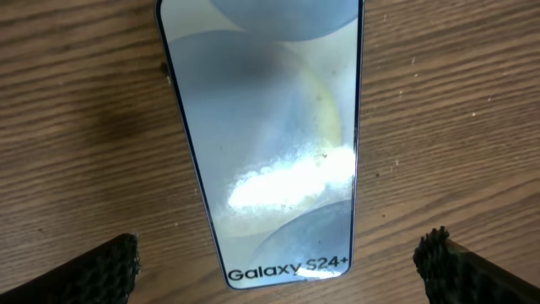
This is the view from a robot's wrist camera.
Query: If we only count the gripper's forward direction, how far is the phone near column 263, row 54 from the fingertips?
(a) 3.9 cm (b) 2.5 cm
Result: a
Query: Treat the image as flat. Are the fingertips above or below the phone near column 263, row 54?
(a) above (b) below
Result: b
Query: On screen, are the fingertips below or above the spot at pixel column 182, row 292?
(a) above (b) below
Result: a
